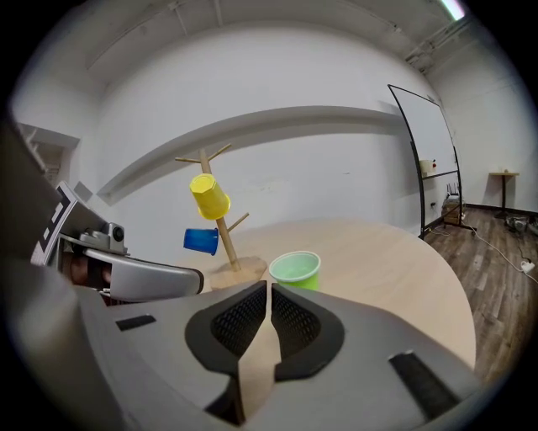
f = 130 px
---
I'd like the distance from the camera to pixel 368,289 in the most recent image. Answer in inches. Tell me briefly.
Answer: Close to 6.2 inches.
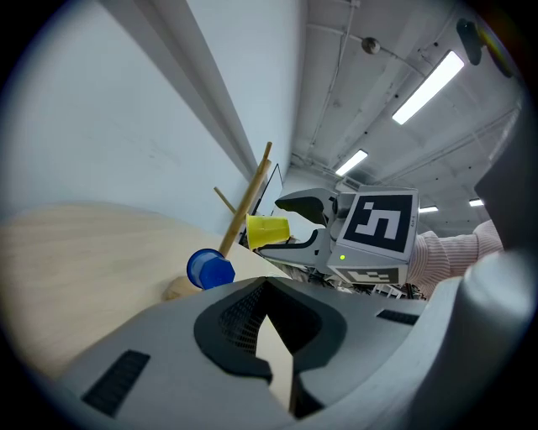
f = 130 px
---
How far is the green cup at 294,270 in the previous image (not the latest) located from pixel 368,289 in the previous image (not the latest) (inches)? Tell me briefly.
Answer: That's roughly 5.1 inches.
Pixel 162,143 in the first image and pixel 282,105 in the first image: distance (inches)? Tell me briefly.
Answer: The distance is about 33.2 inches.
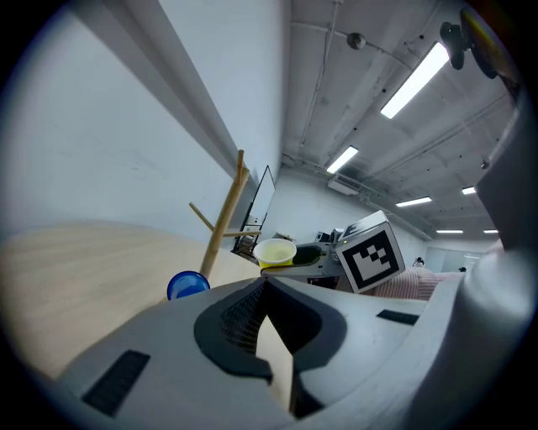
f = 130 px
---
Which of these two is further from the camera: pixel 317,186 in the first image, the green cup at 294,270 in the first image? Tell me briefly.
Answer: My answer is pixel 317,186 in the first image.
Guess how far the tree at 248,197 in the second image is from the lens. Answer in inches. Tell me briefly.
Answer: About 9.3 inches from the camera.
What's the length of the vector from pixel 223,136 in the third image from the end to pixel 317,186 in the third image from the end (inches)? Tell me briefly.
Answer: About 30.9 inches, straight-line.
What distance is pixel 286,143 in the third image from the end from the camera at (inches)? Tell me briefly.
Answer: 33.4 inches.
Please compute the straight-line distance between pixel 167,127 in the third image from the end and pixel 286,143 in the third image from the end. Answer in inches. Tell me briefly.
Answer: My estimate is 34.3 inches.
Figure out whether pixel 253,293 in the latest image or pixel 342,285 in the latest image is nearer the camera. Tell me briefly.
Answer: Should be pixel 253,293 in the latest image.
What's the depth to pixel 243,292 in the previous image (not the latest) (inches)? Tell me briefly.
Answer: The camera is 3.1 inches from pixel 243,292 in the previous image (not the latest).
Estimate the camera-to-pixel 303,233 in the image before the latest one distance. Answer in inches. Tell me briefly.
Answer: Pixel 303,233 in the image before the latest one sits about 159.1 inches away.
